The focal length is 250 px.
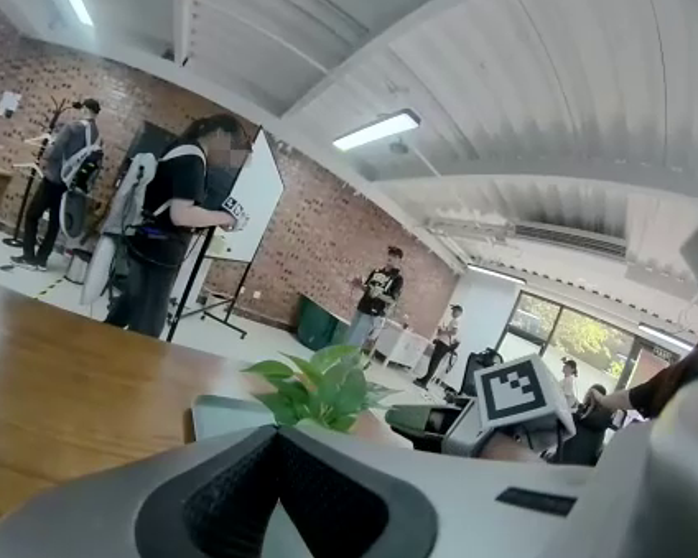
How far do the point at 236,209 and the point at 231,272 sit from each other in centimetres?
230.8

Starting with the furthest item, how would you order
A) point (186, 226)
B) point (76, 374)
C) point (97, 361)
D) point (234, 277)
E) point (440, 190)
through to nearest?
point (440, 190)
point (234, 277)
point (186, 226)
point (97, 361)
point (76, 374)

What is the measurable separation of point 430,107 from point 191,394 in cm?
299.1

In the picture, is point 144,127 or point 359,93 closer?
point 144,127

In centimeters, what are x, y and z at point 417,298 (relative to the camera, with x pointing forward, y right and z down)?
(558.2, 150.6, 42.0)

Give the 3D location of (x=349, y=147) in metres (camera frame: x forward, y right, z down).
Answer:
(2.869, 0.065, -1.572)

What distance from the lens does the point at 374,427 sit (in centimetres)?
61.9

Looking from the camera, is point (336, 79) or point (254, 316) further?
point (254, 316)

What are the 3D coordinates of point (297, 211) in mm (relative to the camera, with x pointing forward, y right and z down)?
(3533, -725, -997)

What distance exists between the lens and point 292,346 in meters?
3.21

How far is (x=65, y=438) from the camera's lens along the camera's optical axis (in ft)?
0.42

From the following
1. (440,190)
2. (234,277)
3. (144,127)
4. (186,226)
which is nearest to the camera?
(186,226)

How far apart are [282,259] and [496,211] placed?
3301 millimetres

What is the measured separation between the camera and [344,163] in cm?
385.9

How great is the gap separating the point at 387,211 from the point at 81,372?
470.1cm

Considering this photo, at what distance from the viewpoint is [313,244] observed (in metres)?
3.80

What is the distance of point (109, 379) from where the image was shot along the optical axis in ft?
0.83

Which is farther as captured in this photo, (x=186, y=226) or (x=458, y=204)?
(x=458, y=204)

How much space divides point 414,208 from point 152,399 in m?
5.07

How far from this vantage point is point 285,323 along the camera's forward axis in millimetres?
3765

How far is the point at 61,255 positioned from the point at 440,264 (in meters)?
6.77

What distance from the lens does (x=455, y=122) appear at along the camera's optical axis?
239.7cm

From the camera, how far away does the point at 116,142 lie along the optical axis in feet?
6.23
